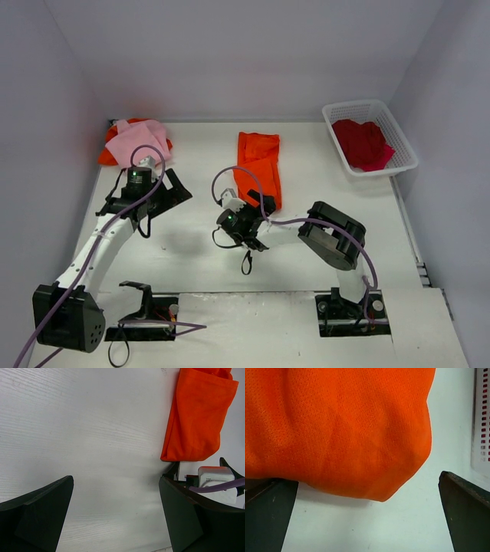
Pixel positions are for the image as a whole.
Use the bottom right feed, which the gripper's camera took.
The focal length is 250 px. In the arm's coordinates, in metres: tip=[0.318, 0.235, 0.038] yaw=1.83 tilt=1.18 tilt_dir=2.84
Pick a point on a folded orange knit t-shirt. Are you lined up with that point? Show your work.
Folded orange knit t-shirt: at (330, 386)
Going straight down, the gripper lands at: (365, 477)
Gap right in the image ~ -0.034 m
Gap up in the image ~ 0.046 m
Image right, in the arm's axes = (cos(yaw), sin(yaw)) = (cos(1.83), sin(1.83)) = (-0.256, 0.967)
Image up, in the arm's axes = (-sin(yaw), cos(yaw)) = (-0.967, -0.256)
Move = gap right * image right + gap up * image up = -0.034 * (-0.256, 0.967) + 0.046 * (-0.967, -0.256) = (-0.036, -0.045) m
New position = tip + move = (0.318, 0.235) + (-0.036, -0.045) = (0.282, 0.190) m
Distance to move = sqrt((-0.036)**2 + (-0.045)**2) = 0.058 m
Lined up (within 0.02 m)? 0.058 >= 0.02, so no
